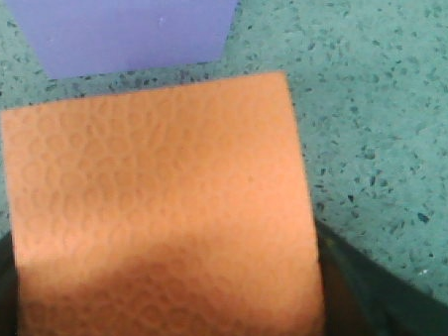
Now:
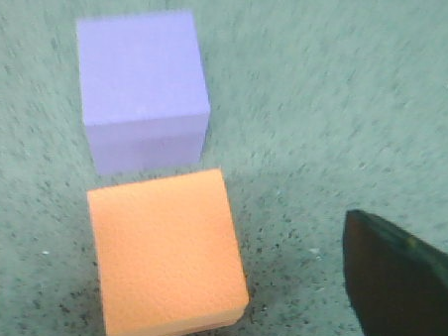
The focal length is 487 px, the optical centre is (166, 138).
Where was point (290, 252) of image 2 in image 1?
[373, 209]
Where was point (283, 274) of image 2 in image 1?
[361, 245]
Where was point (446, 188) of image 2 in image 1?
out of view
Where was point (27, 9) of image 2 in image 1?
out of view
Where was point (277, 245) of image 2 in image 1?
[350, 197]
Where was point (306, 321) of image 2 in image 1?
hidden
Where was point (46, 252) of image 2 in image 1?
out of view
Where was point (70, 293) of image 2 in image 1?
hidden
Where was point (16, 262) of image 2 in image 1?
out of view
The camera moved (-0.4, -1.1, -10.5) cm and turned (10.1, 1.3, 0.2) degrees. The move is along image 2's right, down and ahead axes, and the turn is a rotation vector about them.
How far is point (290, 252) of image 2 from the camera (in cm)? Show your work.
Match in image 1: (373, 209)
Lens distortion: small
Without the rotation = (373, 209) rotated by (-10.1, -1.3, -0.2) degrees = (369, 298)
Shift in x = 369 − 290 = 79 px
Pixels from centre = 369 − 166 = 203 px
Depth = (focal length × move right − pixels from centre × move ahead) ÷ shift = (487 × (-0.4) − 203 × (-10.5)) ÷ 79 = (-194.8 − (-2131.5)) ÷ 79 = 1936.7 ÷ 79 = 24.5 cm
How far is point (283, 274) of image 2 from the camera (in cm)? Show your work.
Match in image 1: (361, 245)
Lens distortion: small
Without the rotation = (361, 245) rotated by (-10.1, -1.3, -0.2) degrees = (359, 337)
Shift in x = 359 − 283 = 76 px
Pixels from centre = 359 − 166 = 193 px
Depth = (focal length × move right − pixels from centre × move ahead) ÷ shift = (487 × (-0.4) − 193 × (-10.5)) ÷ 76 = (-194.8 − (-2026.5)) ÷ 76 = 1831.7 ÷ 76 = 24.1 cm
